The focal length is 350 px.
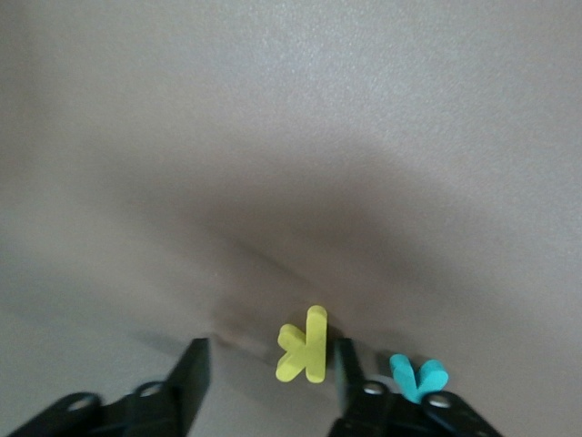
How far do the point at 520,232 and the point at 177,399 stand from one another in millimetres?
141

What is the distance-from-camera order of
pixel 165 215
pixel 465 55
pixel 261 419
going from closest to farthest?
pixel 465 55 < pixel 165 215 < pixel 261 419

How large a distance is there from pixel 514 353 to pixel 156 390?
14.4 centimetres

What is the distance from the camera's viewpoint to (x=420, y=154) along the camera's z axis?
133 mm

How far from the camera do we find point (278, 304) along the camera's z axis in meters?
0.152

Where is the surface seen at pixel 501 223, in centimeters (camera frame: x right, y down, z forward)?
(8.1, 0.0, 13.7)

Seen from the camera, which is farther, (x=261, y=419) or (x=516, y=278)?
(x=261, y=419)

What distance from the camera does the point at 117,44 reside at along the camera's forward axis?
13.1 centimetres

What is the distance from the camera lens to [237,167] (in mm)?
139

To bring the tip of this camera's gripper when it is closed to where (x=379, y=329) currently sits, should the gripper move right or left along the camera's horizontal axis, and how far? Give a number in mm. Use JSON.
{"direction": "right", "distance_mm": 47}

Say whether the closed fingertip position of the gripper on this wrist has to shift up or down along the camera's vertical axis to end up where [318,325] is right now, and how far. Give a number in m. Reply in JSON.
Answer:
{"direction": "up", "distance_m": 0.019}

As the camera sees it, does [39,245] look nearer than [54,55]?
No

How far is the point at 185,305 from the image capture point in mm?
156

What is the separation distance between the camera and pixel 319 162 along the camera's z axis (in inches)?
5.36

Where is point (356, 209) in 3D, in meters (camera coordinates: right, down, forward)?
(0.025, -0.005, 0.140)

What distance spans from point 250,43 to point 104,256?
10.7cm

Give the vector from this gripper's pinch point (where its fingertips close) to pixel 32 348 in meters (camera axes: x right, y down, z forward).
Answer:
(-0.115, -0.002, 0.004)

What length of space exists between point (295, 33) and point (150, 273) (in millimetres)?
113

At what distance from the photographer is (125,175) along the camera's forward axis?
143 millimetres

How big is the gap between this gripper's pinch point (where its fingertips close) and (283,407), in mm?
25

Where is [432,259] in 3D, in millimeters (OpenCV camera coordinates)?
(56, 15, 142)

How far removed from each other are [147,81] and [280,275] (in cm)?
9.2

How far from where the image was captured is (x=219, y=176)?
14.1 cm

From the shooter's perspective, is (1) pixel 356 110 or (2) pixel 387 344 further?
(2) pixel 387 344

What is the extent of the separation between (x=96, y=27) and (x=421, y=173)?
13.4 cm

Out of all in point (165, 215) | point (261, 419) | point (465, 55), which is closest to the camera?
point (465, 55)

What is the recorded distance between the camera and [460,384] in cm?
15.5
